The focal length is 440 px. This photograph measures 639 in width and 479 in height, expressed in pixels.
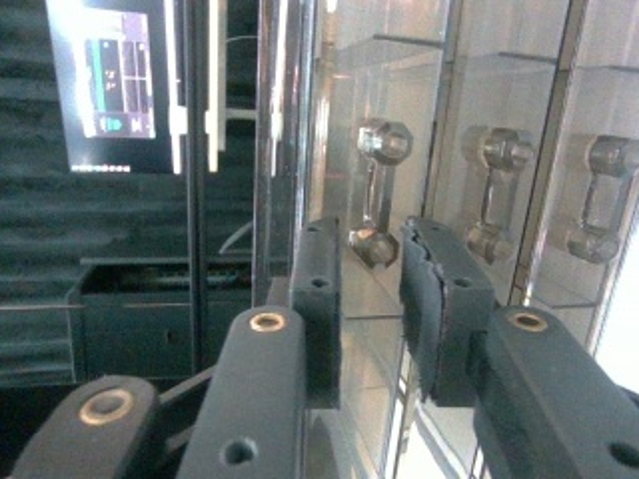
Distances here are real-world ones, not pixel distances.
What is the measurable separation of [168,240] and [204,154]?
0.871 metres

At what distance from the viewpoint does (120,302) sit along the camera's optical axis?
1.186 meters

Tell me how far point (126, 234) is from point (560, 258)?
1914 millimetres

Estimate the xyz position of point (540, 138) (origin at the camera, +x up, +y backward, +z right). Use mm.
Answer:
(23, -98, 51)

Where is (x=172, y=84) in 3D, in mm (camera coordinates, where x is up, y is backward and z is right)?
(500, -1410, -473)

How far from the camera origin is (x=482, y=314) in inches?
2.88

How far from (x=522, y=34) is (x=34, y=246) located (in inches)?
81.52

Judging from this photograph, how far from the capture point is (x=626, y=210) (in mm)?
123

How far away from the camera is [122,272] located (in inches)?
55.25

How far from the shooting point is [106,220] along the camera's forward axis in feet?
5.897

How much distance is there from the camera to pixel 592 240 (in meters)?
0.124

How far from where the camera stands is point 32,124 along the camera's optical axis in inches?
66.12

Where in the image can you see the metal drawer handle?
(374, 188)

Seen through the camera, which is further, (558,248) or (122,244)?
(122,244)

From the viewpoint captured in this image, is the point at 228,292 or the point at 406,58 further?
the point at 228,292

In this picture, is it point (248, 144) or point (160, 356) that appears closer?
point (160, 356)

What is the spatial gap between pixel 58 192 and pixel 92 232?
0.651 feet

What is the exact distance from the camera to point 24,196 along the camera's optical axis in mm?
1732
